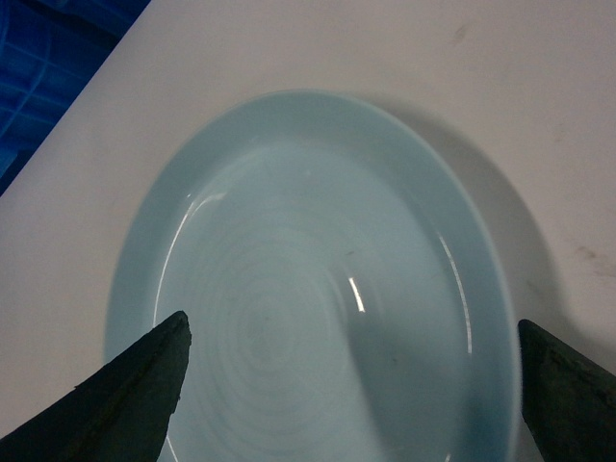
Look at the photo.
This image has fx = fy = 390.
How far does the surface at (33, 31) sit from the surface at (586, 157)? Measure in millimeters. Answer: 358
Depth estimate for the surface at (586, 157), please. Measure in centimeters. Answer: 10.5
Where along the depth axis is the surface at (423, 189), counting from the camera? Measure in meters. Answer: 0.124
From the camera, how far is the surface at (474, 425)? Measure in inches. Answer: 4.2
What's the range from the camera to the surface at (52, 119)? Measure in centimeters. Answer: 32.8
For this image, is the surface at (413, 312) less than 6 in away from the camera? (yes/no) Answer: yes
